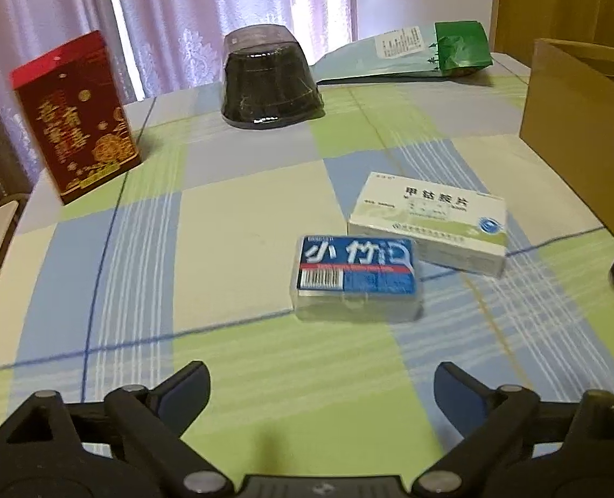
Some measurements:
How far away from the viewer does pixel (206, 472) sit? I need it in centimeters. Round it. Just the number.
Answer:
6
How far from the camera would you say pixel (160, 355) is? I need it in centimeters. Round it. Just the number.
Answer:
25
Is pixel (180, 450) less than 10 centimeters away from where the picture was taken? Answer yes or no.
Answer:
Yes
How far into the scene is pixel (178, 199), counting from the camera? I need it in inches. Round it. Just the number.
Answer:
15
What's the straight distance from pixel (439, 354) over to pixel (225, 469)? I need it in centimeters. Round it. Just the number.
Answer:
15
